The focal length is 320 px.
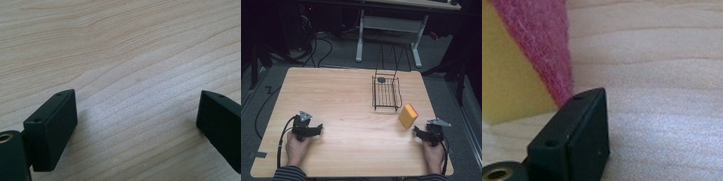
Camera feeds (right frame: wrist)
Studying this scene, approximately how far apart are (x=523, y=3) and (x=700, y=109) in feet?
0.21

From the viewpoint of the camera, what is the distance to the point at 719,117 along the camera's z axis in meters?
0.11

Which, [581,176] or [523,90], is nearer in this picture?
[581,176]

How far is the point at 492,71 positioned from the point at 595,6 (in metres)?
0.06

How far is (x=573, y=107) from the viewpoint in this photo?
0.08 meters

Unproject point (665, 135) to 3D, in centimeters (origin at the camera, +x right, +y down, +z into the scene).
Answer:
(2.1, 1.6, 10.8)

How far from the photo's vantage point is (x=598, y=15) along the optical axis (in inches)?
5.55

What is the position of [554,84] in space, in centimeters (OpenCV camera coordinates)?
(-1.4, -0.2, 10.6)

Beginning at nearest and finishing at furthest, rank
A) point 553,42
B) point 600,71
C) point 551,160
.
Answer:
point 551,160
point 553,42
point 600,71

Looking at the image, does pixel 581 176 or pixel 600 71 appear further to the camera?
pixel 600 71

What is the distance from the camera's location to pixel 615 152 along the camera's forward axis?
0.355 ft

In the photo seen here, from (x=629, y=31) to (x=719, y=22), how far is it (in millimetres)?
38

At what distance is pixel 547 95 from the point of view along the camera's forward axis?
11.0cm

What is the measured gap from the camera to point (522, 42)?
3.44 inches

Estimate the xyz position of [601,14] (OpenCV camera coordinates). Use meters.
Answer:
(0.000, -0.033, 0.141)

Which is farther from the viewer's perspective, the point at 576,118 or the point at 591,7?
the point at 591,7

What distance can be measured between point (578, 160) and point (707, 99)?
0.197 ft

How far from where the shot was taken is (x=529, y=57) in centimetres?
9.3

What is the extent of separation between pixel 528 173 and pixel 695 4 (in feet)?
0.34

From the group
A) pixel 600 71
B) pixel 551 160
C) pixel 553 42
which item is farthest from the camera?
pixel 600 71

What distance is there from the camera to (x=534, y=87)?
0.10m

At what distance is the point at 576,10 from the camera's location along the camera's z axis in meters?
0.14
